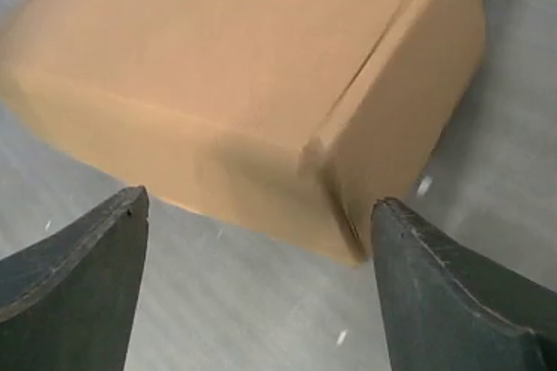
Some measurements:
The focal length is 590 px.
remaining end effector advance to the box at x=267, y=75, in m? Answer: About 0.030 metres.
